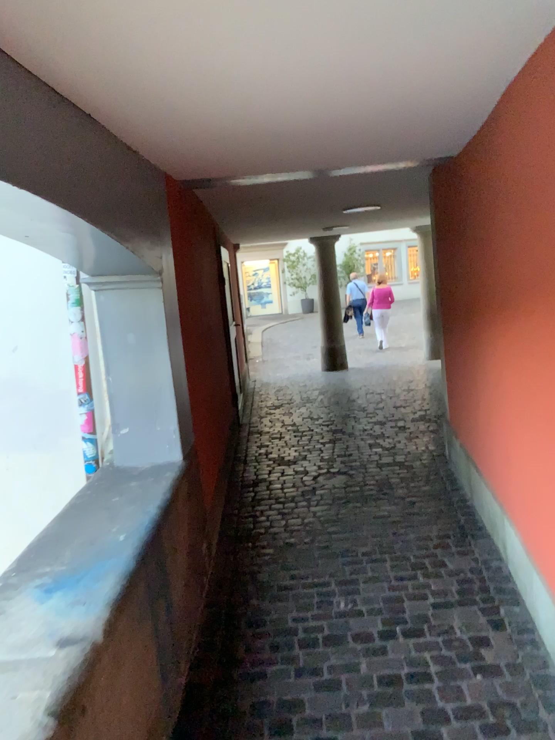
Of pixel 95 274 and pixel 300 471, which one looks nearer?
pixel 95 274

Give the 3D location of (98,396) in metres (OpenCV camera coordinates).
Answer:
(-0.80, 0.15, 2.77)

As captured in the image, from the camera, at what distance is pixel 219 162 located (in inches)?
109

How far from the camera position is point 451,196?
338cm

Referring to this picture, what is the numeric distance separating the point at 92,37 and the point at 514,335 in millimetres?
1784

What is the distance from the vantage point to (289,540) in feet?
11.1

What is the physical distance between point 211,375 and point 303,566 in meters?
1.41

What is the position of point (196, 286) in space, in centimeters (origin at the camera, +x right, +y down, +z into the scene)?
(-49, -46, 378)

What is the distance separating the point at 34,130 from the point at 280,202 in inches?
121

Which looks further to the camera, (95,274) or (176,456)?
(176,456)

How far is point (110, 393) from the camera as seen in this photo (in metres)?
2.76

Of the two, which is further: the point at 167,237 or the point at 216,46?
the point at 167,237

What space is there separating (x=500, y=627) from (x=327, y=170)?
89.5 inches

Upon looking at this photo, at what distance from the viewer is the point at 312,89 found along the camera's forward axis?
1.82 m

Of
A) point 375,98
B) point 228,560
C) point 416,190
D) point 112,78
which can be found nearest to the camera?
point 112,78

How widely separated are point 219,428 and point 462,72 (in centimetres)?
278

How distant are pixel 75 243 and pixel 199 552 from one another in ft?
5.20

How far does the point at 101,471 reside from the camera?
112 inches

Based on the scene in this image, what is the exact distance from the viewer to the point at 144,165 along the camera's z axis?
2.60m

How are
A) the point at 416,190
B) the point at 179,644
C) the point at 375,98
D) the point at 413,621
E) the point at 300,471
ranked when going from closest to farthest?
the point at 375,98 < the point at 179,644 < the point at 413,621 < the point at 416,190 < the point at 300,471

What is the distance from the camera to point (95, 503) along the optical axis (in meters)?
2.33

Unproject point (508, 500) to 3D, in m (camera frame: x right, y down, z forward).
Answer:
(1.01, 0.60, 2.68)

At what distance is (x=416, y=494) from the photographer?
3.91 metres
